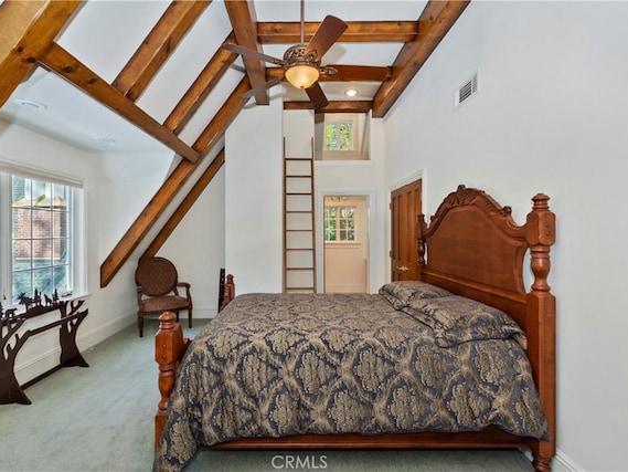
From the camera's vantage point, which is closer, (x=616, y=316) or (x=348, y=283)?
(x=616, y=316)

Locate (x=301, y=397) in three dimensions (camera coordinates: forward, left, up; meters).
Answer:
(1.74, 0.07, -0.88)

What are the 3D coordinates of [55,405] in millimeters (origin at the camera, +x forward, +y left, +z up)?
(2396, 2017, -1317)

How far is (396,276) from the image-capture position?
428 cm

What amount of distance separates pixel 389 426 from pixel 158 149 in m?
3.32

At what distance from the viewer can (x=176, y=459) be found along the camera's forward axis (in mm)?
1626

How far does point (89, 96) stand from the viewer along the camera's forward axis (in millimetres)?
2185

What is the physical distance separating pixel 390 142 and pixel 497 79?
2.32 metres

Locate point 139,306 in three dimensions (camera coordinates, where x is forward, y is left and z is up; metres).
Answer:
(4.08, 2.30, -0.93)

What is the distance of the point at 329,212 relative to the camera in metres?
7.12

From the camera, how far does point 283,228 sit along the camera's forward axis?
13.7 ft

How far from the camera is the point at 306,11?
110 inches

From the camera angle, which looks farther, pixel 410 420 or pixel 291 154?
pixel 291 154

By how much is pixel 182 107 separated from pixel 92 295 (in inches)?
98.7

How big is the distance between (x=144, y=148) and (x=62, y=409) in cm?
248

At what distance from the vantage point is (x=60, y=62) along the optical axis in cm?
175

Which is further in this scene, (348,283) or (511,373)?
(348,283)

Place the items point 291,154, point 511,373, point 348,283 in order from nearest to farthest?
point 511,373 < point 291,154 < point 348,283

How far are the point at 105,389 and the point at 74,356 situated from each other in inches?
31.1

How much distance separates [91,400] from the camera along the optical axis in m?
2.48

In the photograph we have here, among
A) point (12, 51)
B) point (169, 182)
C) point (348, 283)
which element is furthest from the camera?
point (348, 283)

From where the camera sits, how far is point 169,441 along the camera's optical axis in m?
1.63

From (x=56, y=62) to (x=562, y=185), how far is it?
2.84m
